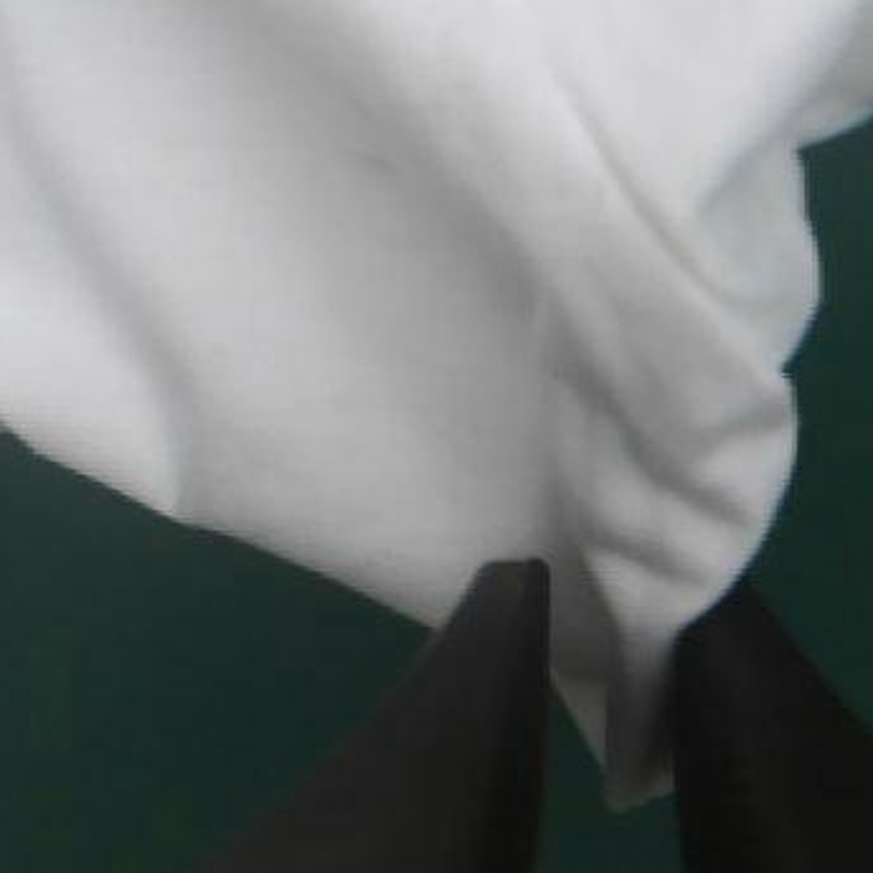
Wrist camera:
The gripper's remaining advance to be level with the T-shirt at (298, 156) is 3 cm.
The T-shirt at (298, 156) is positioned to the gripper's left.
